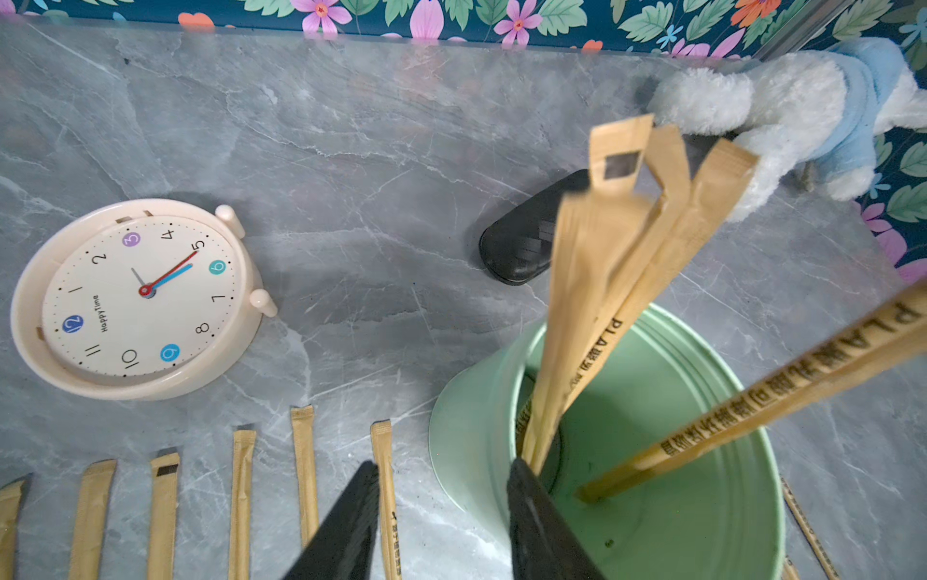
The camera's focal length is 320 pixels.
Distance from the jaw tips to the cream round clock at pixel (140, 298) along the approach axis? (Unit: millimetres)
Approximately 121mm.
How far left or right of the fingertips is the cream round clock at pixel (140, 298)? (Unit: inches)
Something like 7.8in left.
